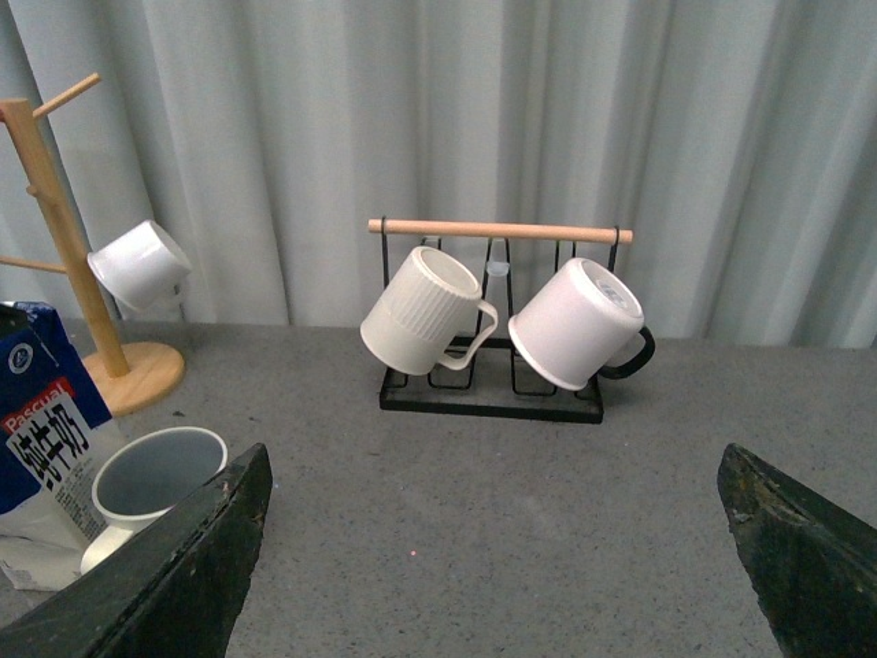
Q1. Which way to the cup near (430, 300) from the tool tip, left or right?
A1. Left

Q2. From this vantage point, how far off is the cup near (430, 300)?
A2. Approximately 47.2 cm

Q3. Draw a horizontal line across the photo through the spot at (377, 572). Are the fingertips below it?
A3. No

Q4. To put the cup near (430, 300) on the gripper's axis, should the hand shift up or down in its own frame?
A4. Down

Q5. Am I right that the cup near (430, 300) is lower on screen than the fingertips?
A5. No

